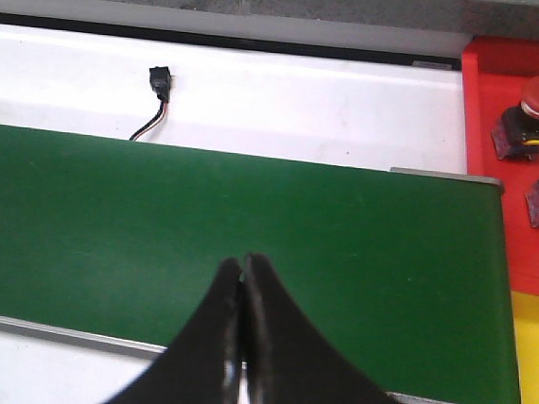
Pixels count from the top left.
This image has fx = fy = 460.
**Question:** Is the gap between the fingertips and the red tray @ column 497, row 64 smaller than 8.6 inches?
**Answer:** no

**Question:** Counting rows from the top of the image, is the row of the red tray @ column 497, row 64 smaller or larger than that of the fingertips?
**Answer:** smaller

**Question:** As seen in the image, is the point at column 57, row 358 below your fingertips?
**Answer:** yes

